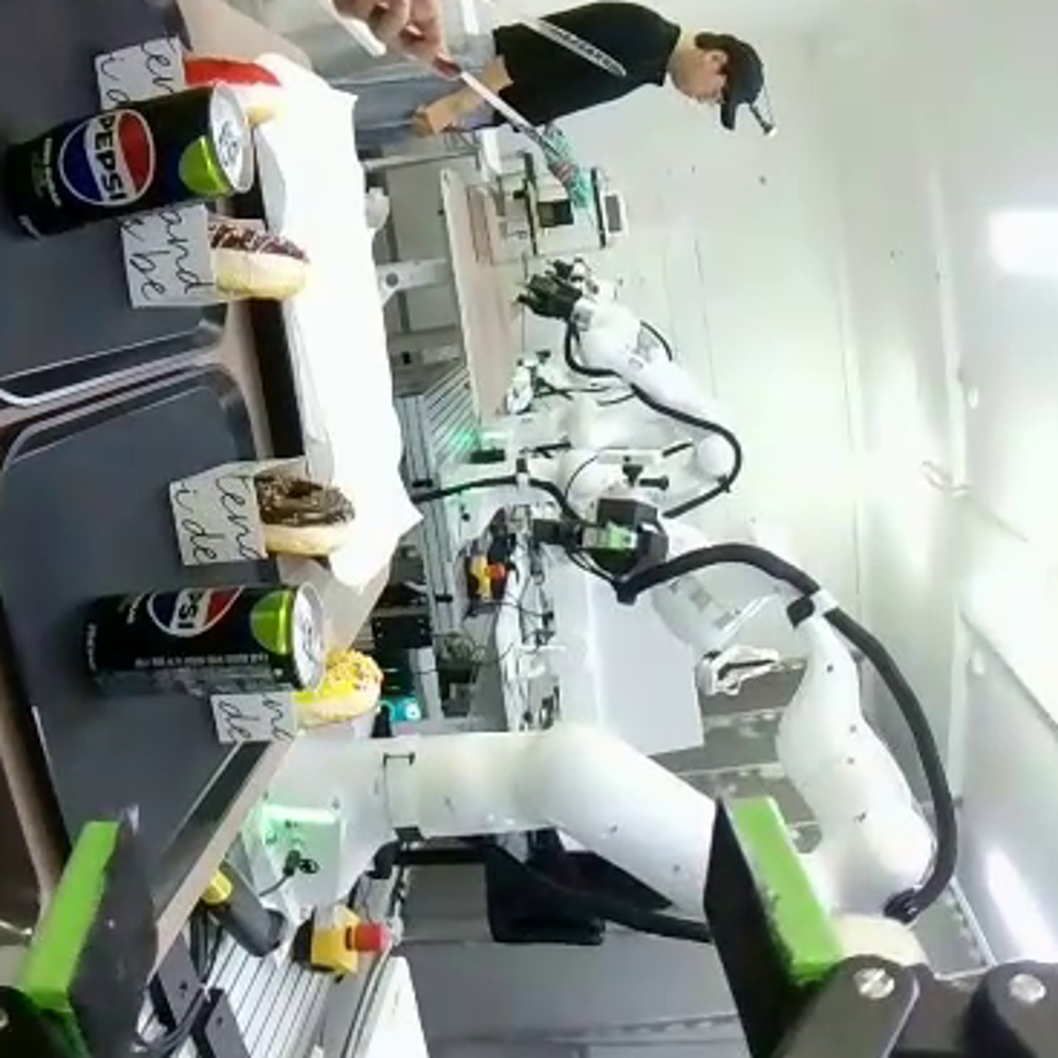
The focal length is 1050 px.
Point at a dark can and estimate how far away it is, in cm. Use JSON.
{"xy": [237, 638], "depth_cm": 46.0}
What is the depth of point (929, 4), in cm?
311.8
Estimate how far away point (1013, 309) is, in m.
2.988
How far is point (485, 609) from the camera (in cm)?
283.3
